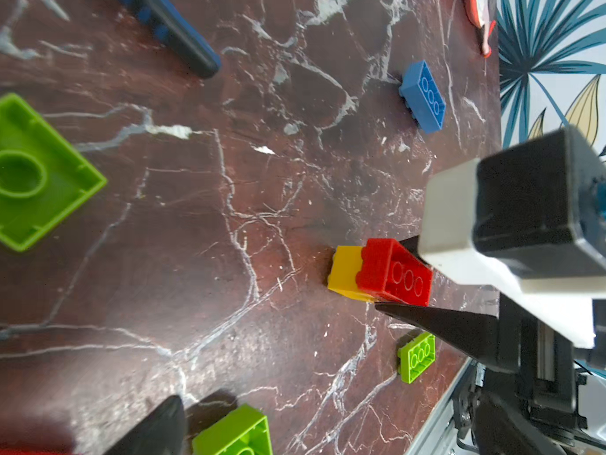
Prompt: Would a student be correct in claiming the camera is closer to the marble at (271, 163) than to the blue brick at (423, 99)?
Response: Yes.

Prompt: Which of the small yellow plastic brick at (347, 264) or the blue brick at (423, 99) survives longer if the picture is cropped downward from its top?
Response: The small yellow plastic brick.

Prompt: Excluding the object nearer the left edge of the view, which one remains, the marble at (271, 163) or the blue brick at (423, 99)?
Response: The blue brick.

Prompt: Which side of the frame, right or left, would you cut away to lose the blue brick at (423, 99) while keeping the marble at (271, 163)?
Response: Right.

